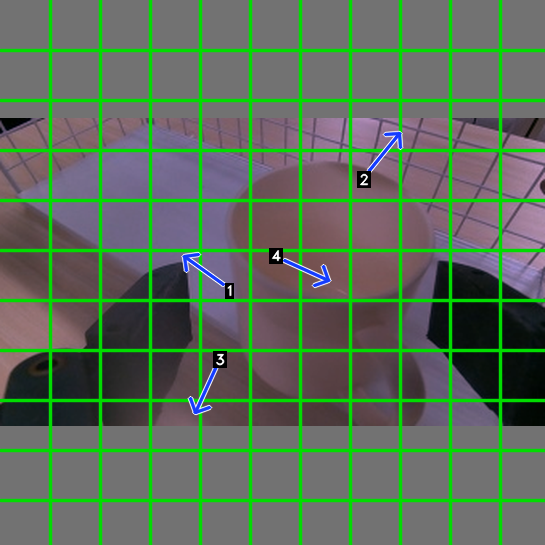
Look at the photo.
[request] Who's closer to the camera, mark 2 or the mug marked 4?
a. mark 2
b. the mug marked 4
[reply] b
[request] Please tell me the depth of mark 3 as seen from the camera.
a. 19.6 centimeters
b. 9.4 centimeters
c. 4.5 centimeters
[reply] a
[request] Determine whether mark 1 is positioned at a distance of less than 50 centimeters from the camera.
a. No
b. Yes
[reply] b
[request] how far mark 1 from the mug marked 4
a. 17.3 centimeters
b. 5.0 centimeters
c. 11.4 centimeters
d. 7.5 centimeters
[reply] c
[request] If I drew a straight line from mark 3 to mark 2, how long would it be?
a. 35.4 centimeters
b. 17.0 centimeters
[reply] a
